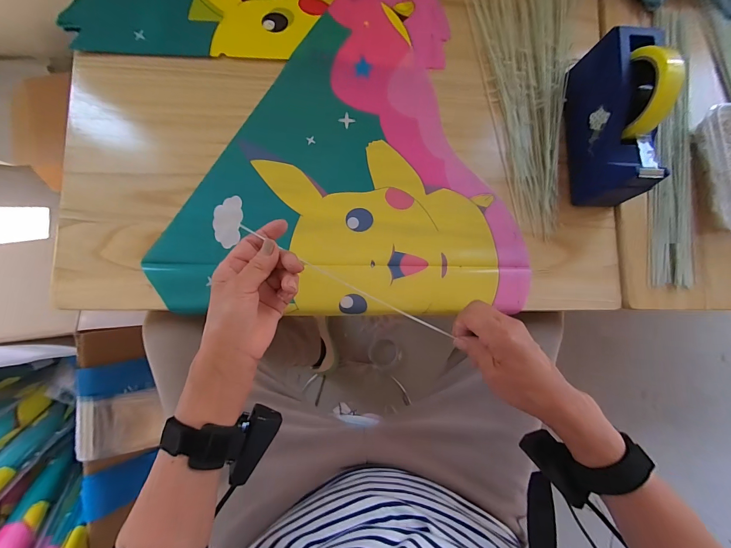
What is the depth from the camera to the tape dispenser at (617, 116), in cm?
42.3
